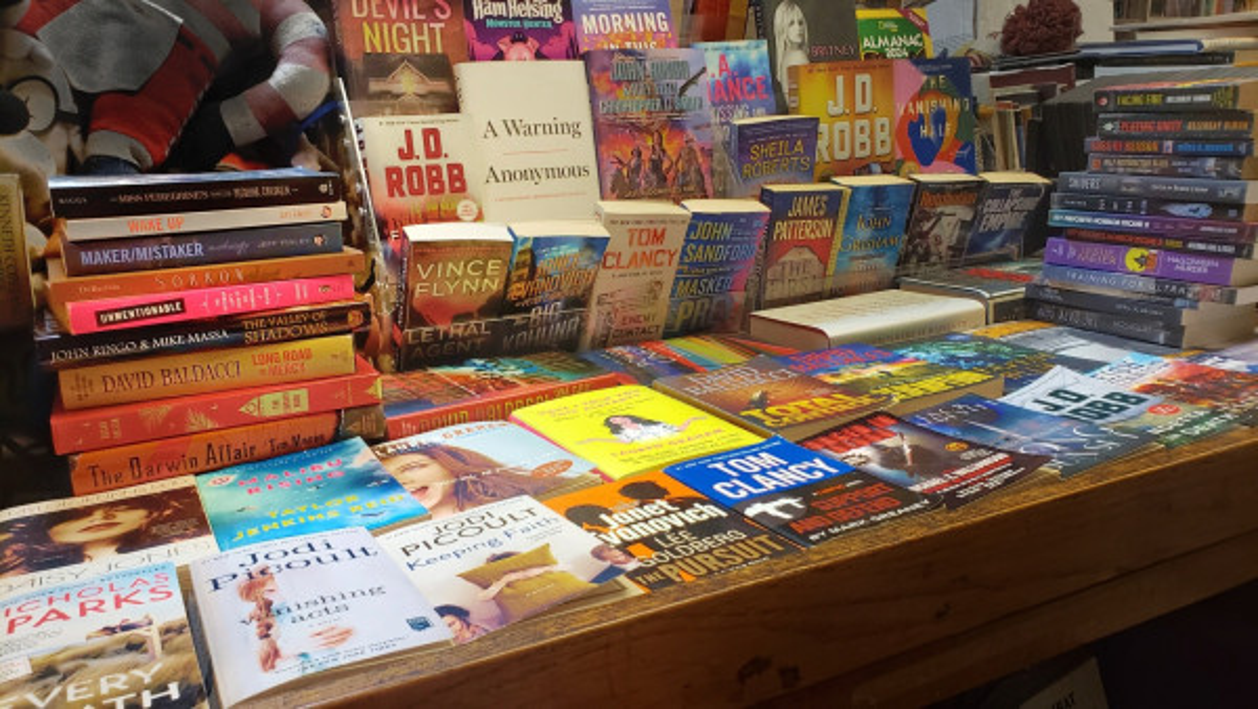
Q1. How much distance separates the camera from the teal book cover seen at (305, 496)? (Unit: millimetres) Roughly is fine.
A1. Approx. 1135 millimeters

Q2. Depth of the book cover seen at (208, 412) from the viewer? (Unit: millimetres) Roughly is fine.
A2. Approx. 1160 millimeters

